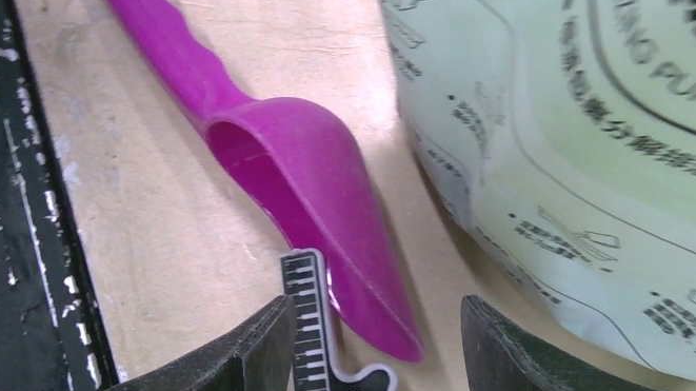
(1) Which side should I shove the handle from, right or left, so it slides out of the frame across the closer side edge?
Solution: right
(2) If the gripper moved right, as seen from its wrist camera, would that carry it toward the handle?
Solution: no
